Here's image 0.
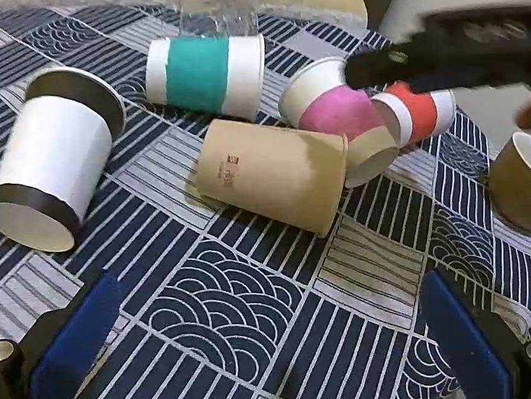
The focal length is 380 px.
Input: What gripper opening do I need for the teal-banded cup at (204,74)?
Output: approx. 6.0 cm
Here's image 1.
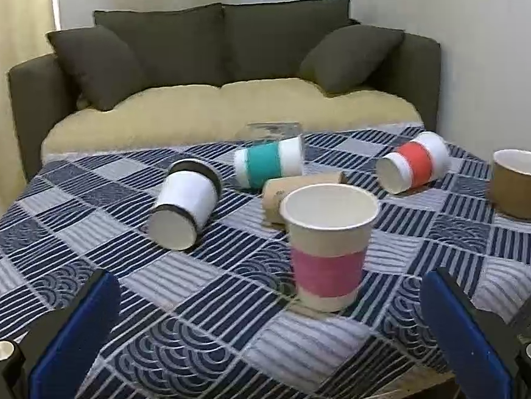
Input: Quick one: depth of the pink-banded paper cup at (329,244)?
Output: approx. 26.3 cm
